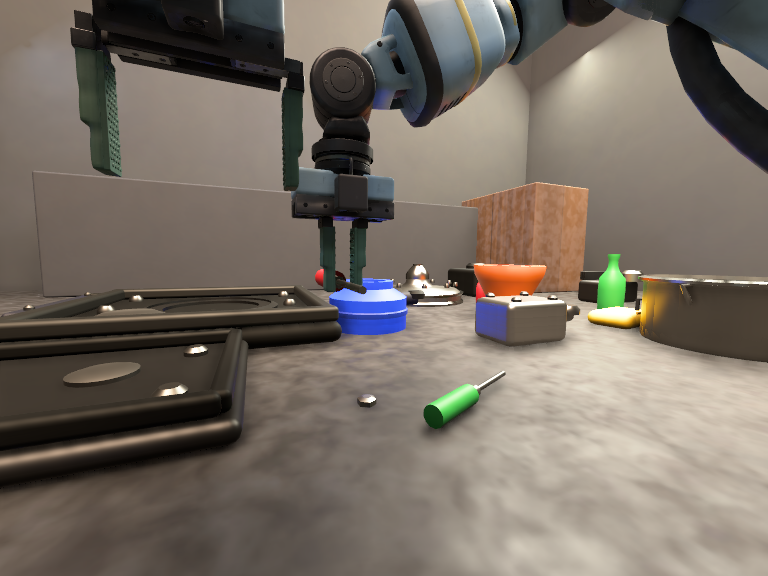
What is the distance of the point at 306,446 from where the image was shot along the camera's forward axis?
12.99 inches

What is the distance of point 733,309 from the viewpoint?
0.639 metres

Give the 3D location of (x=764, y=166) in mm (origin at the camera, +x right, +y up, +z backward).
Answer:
(95, 30, -80)

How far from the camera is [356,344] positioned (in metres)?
0.718

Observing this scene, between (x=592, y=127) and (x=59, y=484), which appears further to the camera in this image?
(x=592, y=127)

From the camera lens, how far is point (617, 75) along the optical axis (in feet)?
7.008

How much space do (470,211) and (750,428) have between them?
6.474 ft

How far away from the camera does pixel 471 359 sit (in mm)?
620

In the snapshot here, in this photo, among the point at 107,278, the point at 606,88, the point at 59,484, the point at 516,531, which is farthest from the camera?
the point at 606,88

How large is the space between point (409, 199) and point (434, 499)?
237.5 cm

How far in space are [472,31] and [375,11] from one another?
2550mm

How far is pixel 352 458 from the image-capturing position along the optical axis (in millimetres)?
311

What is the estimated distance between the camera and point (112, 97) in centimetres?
21.7

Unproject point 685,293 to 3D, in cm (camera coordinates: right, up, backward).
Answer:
(64.0, -1.2, -68.1)

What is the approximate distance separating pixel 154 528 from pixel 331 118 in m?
0.380

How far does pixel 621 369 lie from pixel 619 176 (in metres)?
2.137

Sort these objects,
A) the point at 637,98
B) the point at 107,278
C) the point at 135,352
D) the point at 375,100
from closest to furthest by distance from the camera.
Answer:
1. the point at 375,100
2. the point at 135,352
3. the point at 107,278
4. the point at 637,98

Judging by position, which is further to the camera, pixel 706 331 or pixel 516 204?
pixel 516 204

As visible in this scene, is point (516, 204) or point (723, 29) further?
point (516, 204)

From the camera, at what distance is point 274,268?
177.0cm

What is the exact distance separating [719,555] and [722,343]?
64.5 centimetres

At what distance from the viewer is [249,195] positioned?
169.1cm

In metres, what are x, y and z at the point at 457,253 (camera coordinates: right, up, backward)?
(0.506, 0.237, -2.207)
